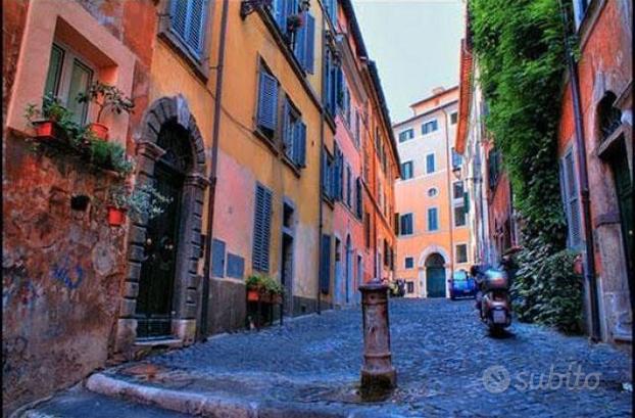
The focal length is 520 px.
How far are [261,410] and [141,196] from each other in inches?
119

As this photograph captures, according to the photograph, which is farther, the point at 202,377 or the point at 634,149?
the point at 202,377

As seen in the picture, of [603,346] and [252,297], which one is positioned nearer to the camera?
[603,346]

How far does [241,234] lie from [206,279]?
5.24 ft

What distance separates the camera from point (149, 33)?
6.41 meters

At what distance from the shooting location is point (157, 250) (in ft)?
22.4

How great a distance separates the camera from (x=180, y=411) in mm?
4012

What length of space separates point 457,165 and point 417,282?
9.29 metres

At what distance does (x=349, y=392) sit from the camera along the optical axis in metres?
4.14

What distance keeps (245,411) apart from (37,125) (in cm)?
288

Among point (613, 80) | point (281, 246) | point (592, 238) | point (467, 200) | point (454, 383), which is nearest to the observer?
point (454, 383)

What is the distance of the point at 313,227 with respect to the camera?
14141 millimetres

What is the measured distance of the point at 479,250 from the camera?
25578 millimetres

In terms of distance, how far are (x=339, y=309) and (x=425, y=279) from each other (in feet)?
77.2

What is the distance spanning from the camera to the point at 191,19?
7.62 metres

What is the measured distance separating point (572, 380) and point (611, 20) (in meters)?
3.84

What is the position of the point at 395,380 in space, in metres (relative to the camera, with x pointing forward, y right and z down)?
(4.34, 0.65, 1.43)

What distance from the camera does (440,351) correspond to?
21.0 feet

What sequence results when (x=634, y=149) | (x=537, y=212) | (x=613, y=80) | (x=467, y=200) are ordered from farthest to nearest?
(x=467, y=200), (x=537, y=212), (x=613, y=80), (x=634, y=149)

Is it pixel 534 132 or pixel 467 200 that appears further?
pixel 467 200

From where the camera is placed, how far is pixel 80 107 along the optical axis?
17.8 feet

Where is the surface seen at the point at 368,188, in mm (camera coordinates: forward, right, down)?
(23984, 2328, -940)

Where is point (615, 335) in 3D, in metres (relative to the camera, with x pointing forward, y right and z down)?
(6.00, 3.43, 1.46)
